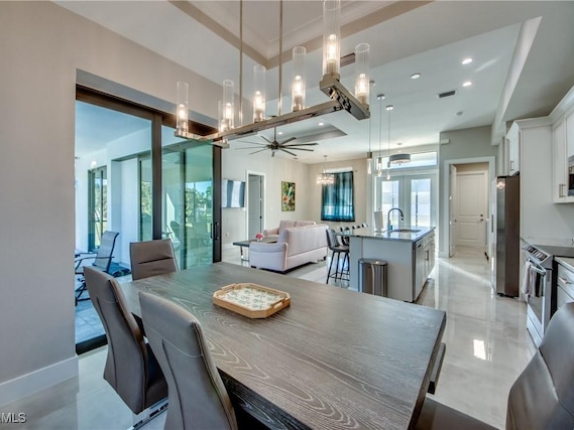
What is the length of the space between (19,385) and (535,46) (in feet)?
15.8

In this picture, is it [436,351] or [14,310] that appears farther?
[14,310]

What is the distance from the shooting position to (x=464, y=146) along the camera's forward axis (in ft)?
20.1

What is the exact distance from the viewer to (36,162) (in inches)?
71.0

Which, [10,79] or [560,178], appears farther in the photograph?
[560,178]

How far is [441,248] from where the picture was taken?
6575 millimetres

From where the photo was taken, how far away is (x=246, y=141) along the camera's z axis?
21.5ft

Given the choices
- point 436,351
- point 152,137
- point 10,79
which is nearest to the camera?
point 436,351

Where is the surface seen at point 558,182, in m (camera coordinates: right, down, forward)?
(3.27, -0.39, 3.23)

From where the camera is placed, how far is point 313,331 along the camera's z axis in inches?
46.8

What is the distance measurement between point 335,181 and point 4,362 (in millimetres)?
8982

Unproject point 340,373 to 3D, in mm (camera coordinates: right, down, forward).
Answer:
(181, 542, 893)

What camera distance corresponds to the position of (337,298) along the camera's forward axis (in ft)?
5.31

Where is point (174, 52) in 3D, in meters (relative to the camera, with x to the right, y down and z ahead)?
(-1.11, -1.59, 2.50)

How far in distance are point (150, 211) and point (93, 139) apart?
2.70 metres

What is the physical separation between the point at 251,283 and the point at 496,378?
203 cm

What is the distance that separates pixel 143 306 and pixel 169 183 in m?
2.62

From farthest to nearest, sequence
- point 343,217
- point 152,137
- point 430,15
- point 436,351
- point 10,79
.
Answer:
point 343,217
point 152,137
point 430,15
point 10,79
point 436,351

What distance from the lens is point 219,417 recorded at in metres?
0.78

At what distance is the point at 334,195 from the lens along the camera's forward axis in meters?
9.65

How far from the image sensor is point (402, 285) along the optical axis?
11.2 ft

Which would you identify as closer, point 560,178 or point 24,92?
point 24,92

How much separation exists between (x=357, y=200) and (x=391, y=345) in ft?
27.7
